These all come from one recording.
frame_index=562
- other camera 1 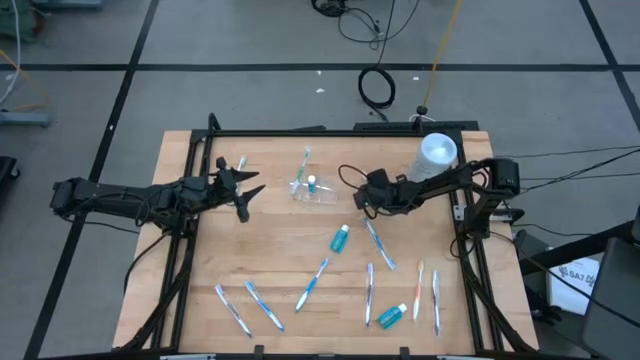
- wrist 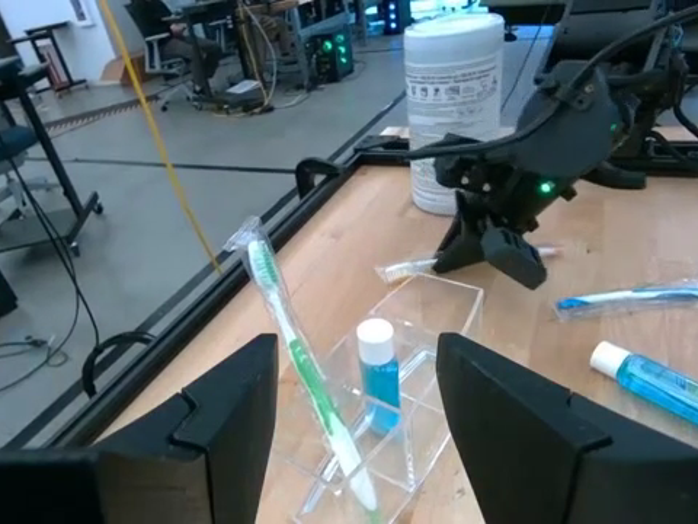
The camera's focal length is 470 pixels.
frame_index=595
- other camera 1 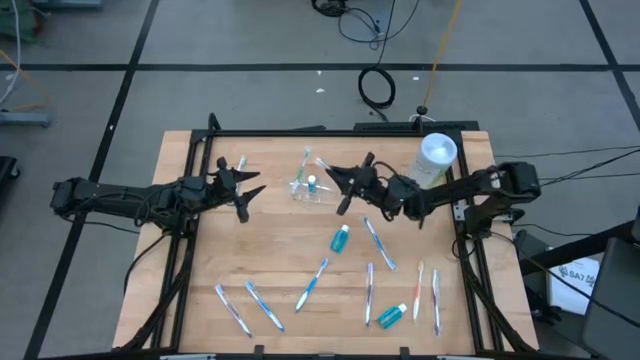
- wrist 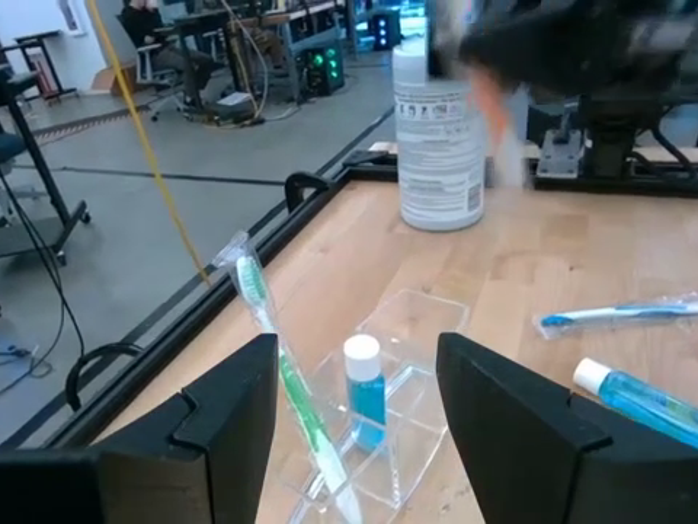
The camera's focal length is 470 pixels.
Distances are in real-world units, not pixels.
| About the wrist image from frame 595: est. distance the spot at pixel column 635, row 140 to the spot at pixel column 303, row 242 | 446 millimeters |
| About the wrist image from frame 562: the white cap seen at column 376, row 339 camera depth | 285 millimeters |
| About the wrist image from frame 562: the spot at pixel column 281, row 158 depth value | 3216 millimeters |
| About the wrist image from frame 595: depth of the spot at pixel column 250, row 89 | 4485 millimeters |
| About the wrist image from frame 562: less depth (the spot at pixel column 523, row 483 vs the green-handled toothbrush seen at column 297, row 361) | the spot at pixel column 523, row 483 |
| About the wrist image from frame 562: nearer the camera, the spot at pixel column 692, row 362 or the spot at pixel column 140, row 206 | the spot at pixel column 692, row 362 |
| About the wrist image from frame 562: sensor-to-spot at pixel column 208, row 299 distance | 475 millimeters |
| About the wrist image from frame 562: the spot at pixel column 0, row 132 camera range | 2550 millimeters |
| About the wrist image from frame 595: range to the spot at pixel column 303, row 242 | 613 millimeters |
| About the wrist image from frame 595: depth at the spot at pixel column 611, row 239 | 543 millimeters |
